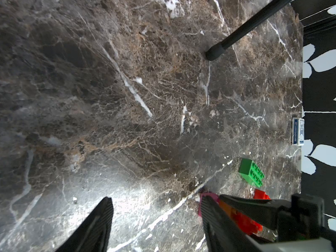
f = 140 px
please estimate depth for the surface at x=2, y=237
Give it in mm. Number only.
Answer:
92
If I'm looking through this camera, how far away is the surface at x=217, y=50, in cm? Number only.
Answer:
21.9
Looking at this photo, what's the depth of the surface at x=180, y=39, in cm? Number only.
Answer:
19.9
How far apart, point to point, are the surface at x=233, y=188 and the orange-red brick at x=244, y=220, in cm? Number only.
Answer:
10.3
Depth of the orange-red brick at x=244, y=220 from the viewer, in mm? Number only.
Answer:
200
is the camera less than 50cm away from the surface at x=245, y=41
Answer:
Yes.
